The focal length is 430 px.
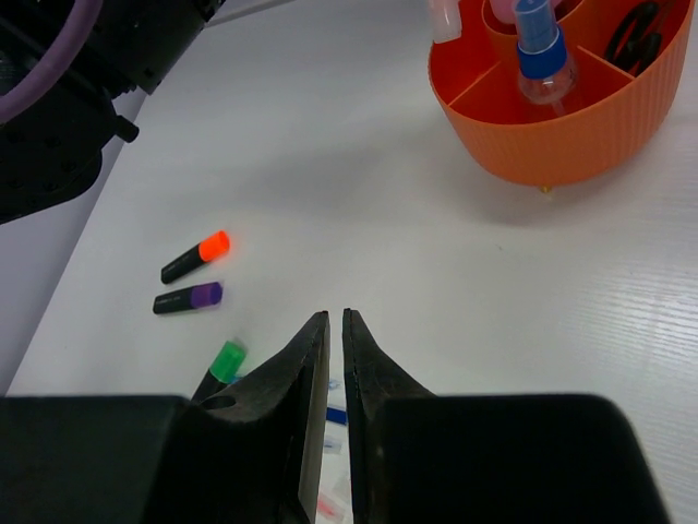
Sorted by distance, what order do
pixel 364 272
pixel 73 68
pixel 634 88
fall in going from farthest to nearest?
pixel 364 272, pixel 634 88, pixel 73 68

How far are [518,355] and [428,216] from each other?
136mm

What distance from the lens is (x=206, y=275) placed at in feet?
1.611

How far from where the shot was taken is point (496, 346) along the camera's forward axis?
300 mm

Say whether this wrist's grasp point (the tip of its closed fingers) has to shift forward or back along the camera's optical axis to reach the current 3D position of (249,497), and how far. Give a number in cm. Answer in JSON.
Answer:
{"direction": "back", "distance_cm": 9.3}

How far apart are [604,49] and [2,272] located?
2.579 ft

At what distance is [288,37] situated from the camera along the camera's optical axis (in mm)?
580

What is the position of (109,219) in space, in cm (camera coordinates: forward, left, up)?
(65.8, 37.1, 6.9)

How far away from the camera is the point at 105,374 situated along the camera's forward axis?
20.73 inches

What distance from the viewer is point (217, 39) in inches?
27.02

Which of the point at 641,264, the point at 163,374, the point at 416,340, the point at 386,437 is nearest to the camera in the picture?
the point at 386,437

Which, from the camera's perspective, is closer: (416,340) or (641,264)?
(641,264)

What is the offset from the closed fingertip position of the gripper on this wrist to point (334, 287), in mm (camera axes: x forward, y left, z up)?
(243, 10, -1)

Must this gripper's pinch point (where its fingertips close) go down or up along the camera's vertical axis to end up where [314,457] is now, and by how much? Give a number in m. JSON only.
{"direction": "down", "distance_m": 0.031}

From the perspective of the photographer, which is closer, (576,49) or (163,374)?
(576,49)

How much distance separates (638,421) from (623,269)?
93 mm

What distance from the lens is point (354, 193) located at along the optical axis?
0.419m

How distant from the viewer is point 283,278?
428 mm

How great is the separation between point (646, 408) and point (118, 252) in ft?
2.063

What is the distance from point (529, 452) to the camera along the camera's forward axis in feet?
0.104

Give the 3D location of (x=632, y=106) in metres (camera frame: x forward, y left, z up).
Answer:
(0.232, -0.153, 0.086)

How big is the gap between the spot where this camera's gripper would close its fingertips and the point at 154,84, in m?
0.155

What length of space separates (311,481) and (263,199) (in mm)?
415

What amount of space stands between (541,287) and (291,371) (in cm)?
25.2

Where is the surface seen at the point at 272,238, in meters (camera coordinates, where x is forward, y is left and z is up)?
(0.457, 0.083, 0.028)

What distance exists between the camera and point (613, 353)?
10.34 inches

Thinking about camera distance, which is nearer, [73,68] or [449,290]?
[73,68]
